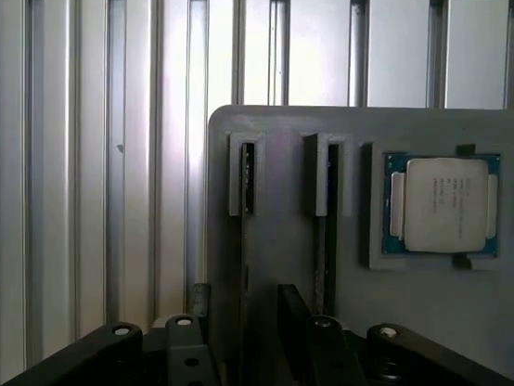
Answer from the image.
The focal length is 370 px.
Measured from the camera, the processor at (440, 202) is 16.1 centimetres away.
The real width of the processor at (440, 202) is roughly 5.1 centimetres.
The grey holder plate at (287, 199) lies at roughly 17.4 centimetres from the camera.
